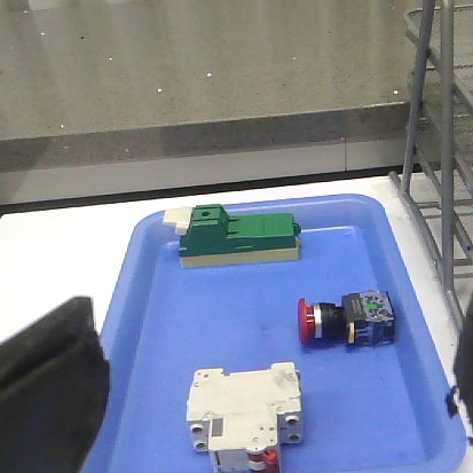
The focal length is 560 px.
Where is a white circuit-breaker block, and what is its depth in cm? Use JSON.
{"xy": [242, 414], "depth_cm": 37.0}
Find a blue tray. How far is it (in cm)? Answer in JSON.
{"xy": [379, 428], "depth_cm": 39.6}
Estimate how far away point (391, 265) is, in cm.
50.0
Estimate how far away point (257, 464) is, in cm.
35.6
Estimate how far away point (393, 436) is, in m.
0.39
